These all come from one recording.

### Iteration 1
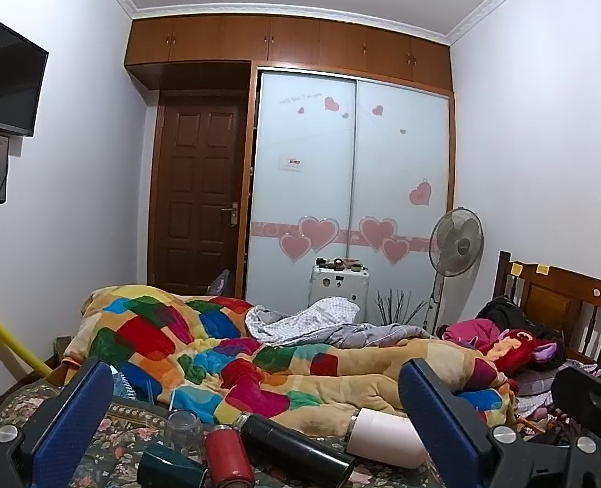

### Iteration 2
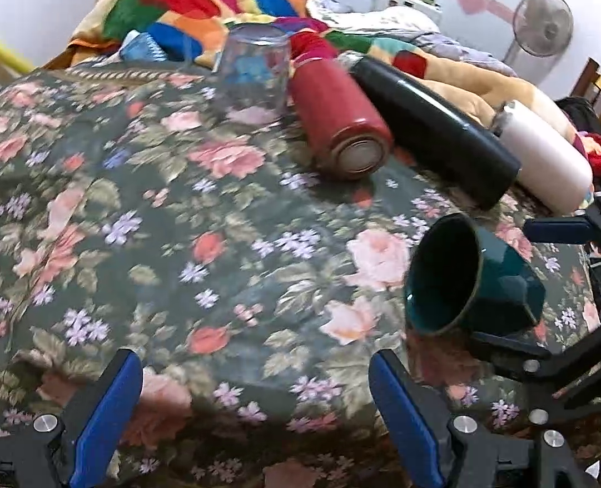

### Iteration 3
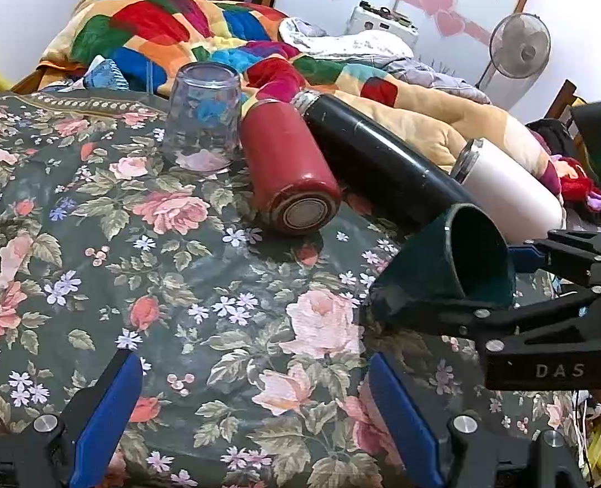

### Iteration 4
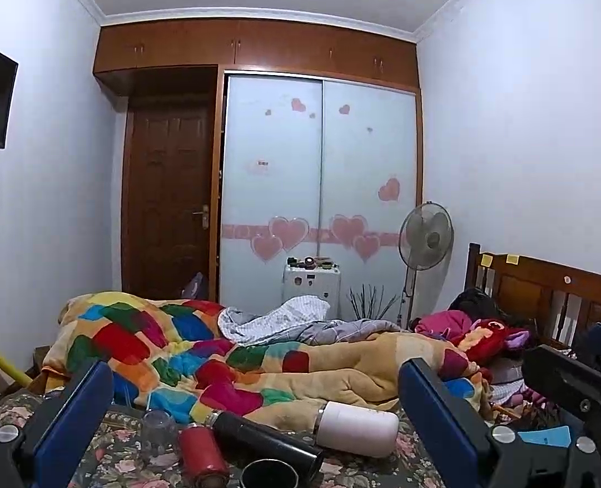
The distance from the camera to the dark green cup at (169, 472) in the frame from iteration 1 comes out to 14.1in.
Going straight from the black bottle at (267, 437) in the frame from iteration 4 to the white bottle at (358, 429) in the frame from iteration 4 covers 5.9in.
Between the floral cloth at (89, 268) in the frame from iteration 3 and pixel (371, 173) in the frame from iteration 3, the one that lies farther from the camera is pixel (371, 173) in the frame from iteration 3.
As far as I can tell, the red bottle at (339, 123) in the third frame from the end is 9.2in from the camera.
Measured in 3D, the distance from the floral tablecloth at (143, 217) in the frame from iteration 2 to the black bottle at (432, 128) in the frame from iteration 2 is 10.0in.
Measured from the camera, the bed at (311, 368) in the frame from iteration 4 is 38.9in away.
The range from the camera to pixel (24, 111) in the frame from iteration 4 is 50.8in.
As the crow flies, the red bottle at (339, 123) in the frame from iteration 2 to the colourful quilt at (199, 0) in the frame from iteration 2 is 24.0in.
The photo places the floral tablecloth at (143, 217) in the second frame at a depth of 8.4in.
